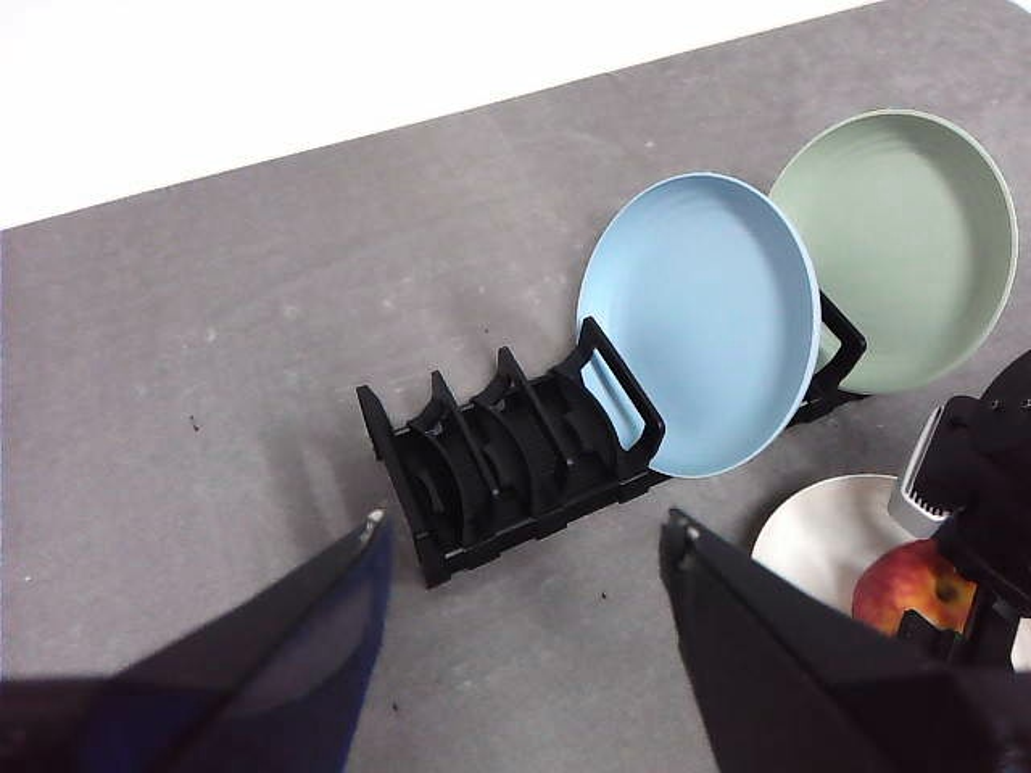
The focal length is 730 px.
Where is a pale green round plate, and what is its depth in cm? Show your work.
Position in the image: (896, 202)
Opposite edges: (860, 114), (954, 366)
Size in the image = sqrt((954 - 860)^2 + (366 - 114)^2) = 269 px
Real size: about 19.1 cm
Depth = focal length * real size / size in the image = 730 * 19.1 / 269 = 51.8 cm
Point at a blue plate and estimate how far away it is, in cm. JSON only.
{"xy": [699, 281], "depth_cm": 50.8}
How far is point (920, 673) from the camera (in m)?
0.067
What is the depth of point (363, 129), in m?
0.768
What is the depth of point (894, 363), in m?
0.533
